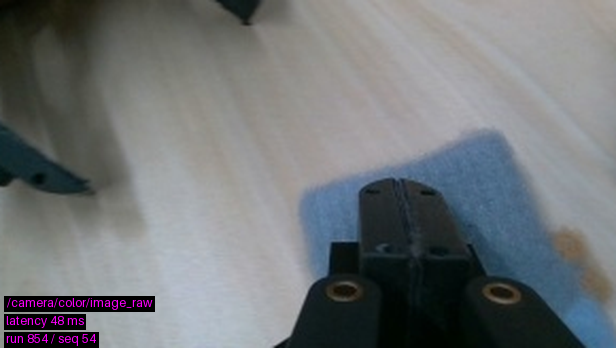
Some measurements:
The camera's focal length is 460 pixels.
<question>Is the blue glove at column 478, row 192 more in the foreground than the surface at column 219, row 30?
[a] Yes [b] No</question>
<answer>a</answer>
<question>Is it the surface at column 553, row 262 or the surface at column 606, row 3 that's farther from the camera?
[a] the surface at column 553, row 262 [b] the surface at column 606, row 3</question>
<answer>b</answer>
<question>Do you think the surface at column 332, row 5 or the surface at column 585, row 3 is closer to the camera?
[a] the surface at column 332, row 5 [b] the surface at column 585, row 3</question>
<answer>b</answer>
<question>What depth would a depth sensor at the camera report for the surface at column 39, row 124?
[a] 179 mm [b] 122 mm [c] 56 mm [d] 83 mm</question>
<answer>a</answer>
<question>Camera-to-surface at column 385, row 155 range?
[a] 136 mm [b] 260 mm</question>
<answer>a</answer>
